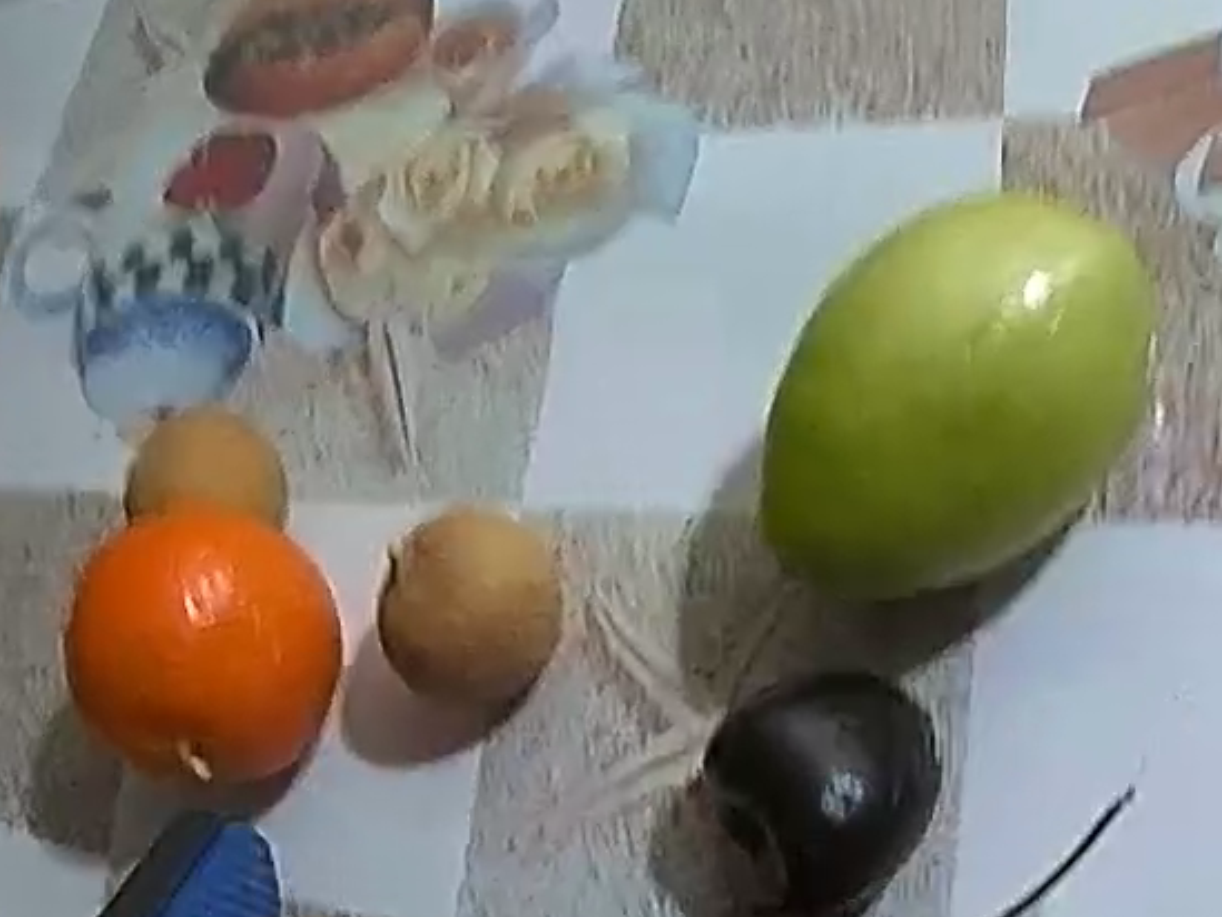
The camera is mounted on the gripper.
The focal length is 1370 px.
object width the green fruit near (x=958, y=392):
3.8 centimeters
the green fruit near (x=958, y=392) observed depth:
14.7 centimeters
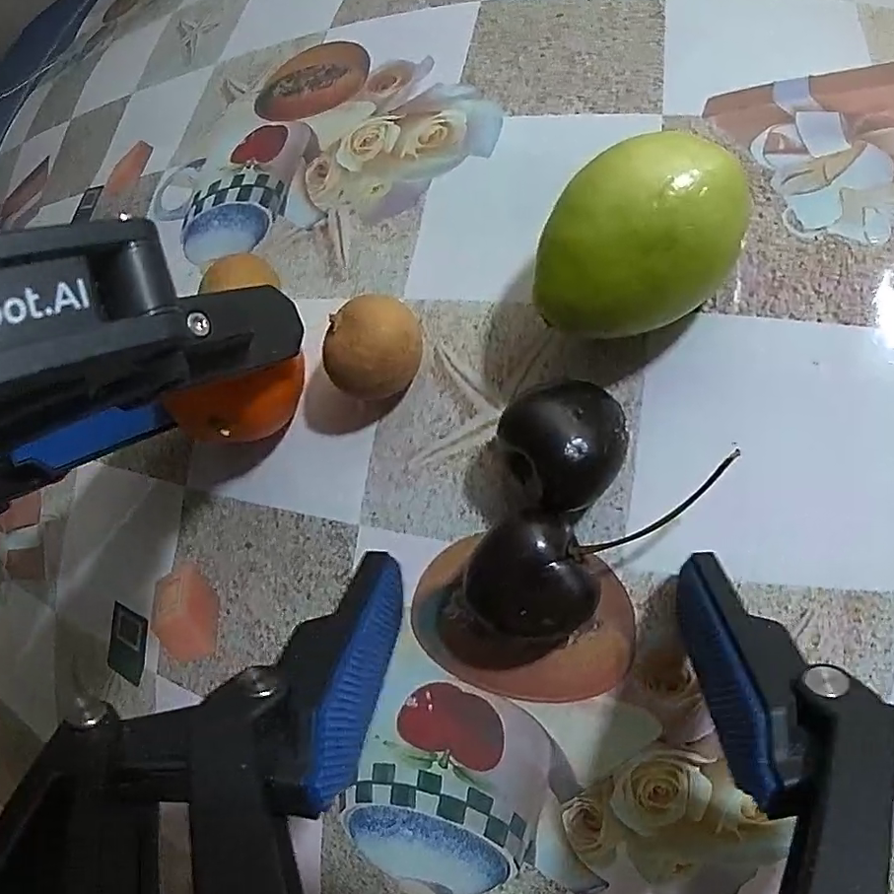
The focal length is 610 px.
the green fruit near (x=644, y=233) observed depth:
11.3 centimeters
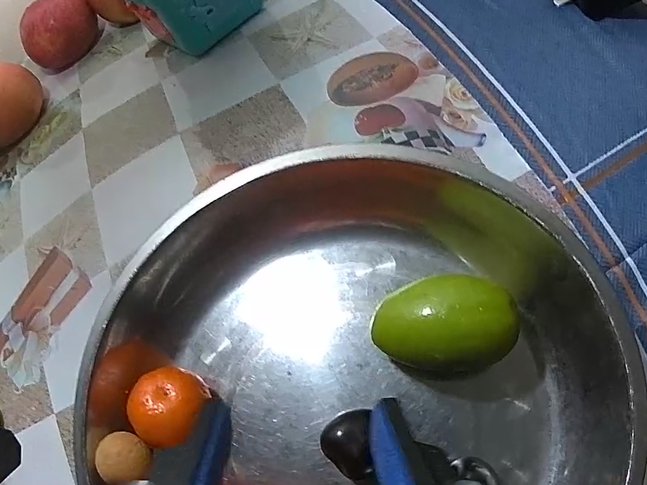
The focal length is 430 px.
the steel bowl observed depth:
20.1 centimeters
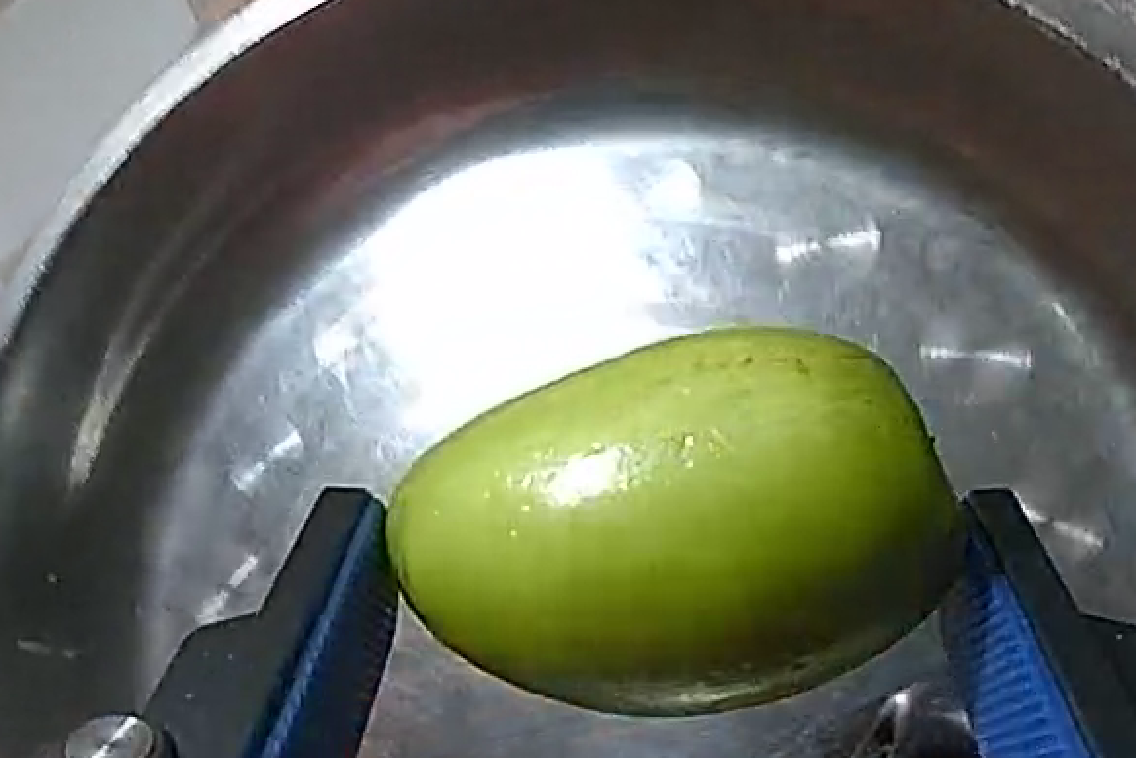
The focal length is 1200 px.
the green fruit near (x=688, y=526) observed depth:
9.8 centimeters
